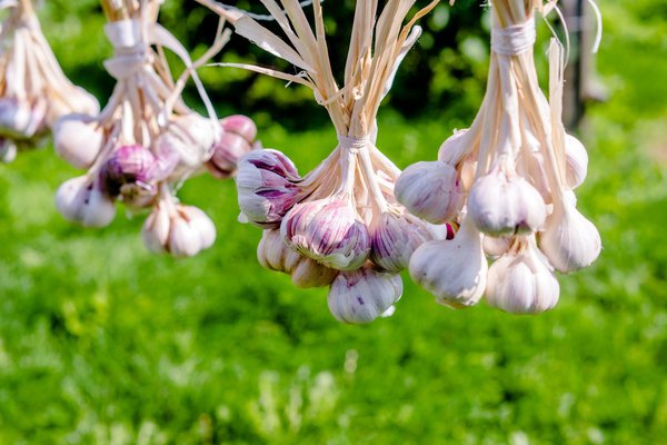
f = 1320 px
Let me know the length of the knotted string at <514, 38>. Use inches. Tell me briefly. The longest side of the knotted string at <514, 38> is approximately 1.1in.
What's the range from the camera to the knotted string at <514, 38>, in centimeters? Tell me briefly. The distance from the camera to the knotted string at <514, 38> is 81.6cm.
